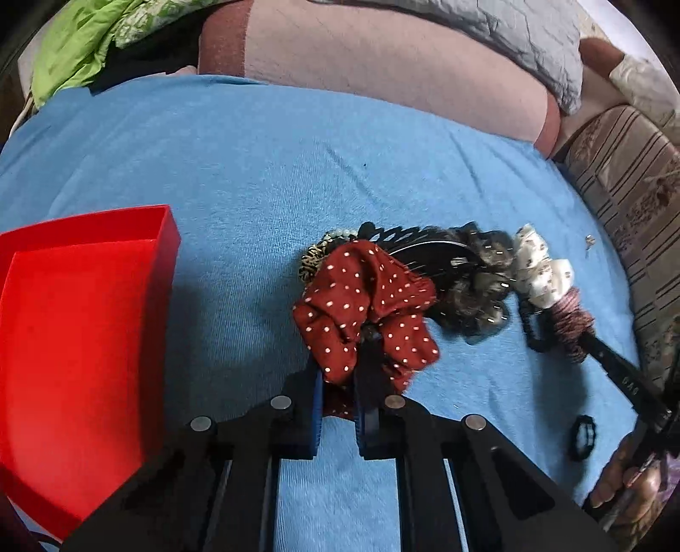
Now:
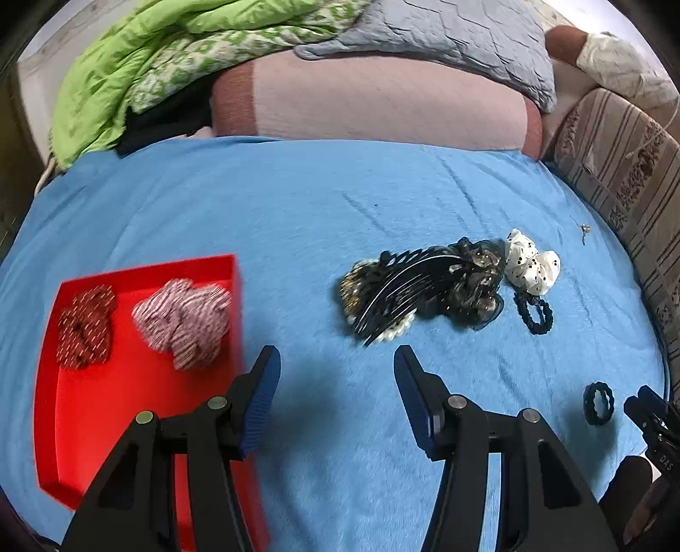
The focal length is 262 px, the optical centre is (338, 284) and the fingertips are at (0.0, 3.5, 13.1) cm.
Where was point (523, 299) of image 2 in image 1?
[523, 309]
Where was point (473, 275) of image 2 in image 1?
[482, 275]
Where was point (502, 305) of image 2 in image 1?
[508, 318]
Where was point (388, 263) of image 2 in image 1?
[370, 239]
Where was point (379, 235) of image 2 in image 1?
[363, 202]
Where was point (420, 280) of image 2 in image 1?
[412, 270]
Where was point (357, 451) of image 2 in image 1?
[299, 485]
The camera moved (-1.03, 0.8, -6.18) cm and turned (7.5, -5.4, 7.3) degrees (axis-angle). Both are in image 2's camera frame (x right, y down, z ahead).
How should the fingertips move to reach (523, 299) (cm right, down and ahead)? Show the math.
Same point in image 1: (523, 309)
Lens distortion: significant, but it mostly cancels in the depth
Corrected for the turn = (523, 309) rotated by (-7.5, 5.4, -7.3) degrees = (570, 320)
Shift in x = 570 - 523 = 47 px
Pixels from centre = 570 - 338 = 232 px
Depth = (focal length · move right - pixels from centre · move ahead) / shift = (262 · (-1.03) - 232 · (-6.18)) / 47 = (-269.86 - (-1433.76)) / 47 = 1163.9 / 47 = 24.8 cm
Right of the camera ≈ 21.5 cm
Down from the camera ≈ 1.7 cm
Offset = (right, down, depth) - fingertips = (21.5, 1.7, 24.8) - (0.0, 3.5, 13.1) = (21.5, -1.8, 11.7) cm
Between the fingers? no
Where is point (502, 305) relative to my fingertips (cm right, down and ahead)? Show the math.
Same point in image 1: (508, 318)
Lens distortion: significant, but it mostly cancels in the depth
Corrected for the turn = (508, 318) rotated by (-7.5, 5.4, -7.3) degrees = (555, 331)
Shift in x = 555 - 502 = 53 px
Pixels from centre = 555 - 338 = 217 px
Depth = (focal length · move right - pixels from centre · move ahead) / shift = (262 · (-1.03) - 217 · (-6.18)) / 53 = (-269.86 - (-1341.06)) / 53 = 1071.2 / 53 = 20.2 cm
Right of the camera ≈ 14.8 cm
Down from the camera ≈ 2.0 cm
Offset = (right, down, depth) - fingertips = (14.8, 2.0, 20.2) - (0.0, 3.5, 13.1) = (14.8, -1.5, 7.1) cm
Between the fingers? no
